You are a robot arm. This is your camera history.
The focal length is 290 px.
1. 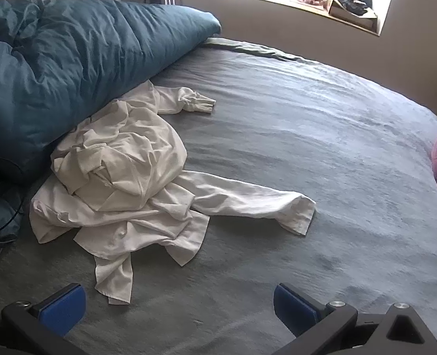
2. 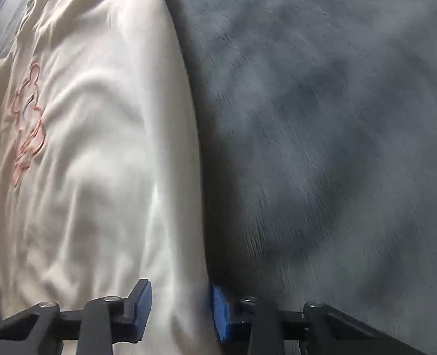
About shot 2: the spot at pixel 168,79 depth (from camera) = 16 cm
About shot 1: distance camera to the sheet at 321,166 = 76 cm
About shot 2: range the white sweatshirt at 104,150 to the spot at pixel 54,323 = 18 cm
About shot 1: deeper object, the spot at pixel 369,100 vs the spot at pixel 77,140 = the spot at pixel 369,100
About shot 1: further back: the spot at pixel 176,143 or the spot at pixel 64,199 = the spot at pixel 176,143
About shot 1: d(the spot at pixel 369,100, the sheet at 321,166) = 56 cm
